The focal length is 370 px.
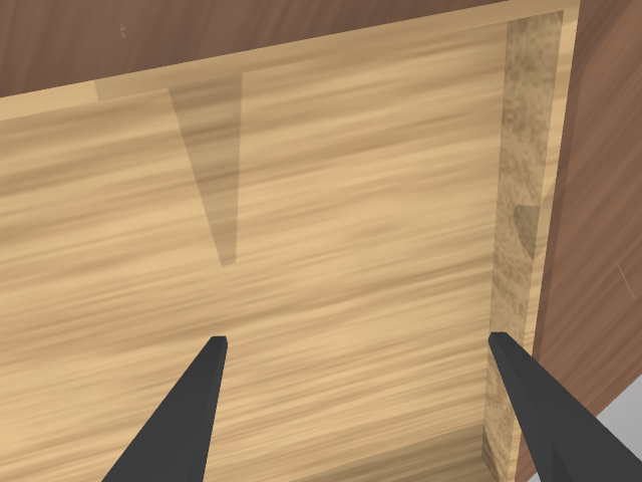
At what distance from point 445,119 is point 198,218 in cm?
8.5

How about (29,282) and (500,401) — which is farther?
(500,401)

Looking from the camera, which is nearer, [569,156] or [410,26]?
[410,26]

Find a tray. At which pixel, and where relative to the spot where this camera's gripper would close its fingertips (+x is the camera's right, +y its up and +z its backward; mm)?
(287, 249), offset (-24, 30, -4)

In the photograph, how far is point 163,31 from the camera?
96 mm

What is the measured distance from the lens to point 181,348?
138mm

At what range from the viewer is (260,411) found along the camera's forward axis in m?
0.160

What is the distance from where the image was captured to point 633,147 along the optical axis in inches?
5.49

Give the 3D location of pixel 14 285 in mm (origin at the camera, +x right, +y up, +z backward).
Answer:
(-97, -14, -115)

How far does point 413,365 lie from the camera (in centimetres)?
16.5

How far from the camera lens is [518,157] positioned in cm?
11.8

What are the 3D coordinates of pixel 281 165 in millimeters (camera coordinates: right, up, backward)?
(-12, 24, -114)

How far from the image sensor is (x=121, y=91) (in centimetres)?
7.9

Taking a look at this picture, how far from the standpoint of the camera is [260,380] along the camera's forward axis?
5.98 inches

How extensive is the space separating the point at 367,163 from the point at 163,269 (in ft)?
0.251

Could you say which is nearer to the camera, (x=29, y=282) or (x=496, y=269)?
(x=29, y=282)

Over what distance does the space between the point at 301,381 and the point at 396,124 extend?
110mm

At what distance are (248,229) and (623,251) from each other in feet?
0.537
